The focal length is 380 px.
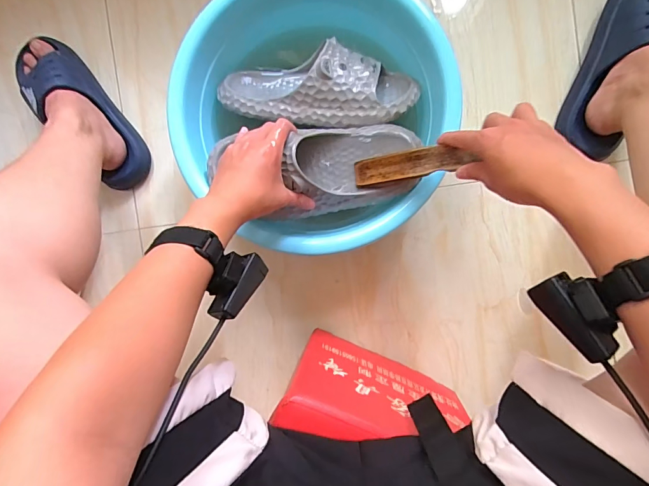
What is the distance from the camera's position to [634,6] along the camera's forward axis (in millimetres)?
568

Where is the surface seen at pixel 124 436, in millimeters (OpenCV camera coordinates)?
(-123, 118, 235)

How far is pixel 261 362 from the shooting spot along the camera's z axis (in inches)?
27.85

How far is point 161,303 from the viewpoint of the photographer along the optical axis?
0.955 ft

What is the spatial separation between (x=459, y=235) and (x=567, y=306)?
381mm

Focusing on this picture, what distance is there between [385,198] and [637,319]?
0.311m

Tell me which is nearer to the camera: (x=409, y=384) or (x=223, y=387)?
(x=223, y=387)

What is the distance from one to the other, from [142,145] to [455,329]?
2.137ft

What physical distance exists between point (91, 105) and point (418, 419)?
0.689 m

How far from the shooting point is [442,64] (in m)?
0.505

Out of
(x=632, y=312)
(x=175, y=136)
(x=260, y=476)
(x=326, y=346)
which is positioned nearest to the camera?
(x=632, y=312)

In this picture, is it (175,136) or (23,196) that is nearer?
(23,196)

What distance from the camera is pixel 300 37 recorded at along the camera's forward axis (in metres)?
0.634

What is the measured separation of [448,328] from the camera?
673 millimetres

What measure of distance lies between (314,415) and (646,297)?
321mm

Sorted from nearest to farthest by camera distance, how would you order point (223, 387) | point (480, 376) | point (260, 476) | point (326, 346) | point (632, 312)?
point (632, 312), point (260, 476), point (223, 387), point (326, 346), point (480, 376)

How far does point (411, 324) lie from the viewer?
681 mm

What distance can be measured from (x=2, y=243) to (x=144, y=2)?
0.581 meters

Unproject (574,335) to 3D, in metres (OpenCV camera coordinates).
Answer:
(0.194, 0.072, 0.298)

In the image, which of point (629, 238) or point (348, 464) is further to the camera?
point (348, 464)

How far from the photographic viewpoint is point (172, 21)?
698 millimetres

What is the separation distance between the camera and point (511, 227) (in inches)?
26.16

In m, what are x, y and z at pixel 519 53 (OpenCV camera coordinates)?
(0.330, -0.320, 0.648)
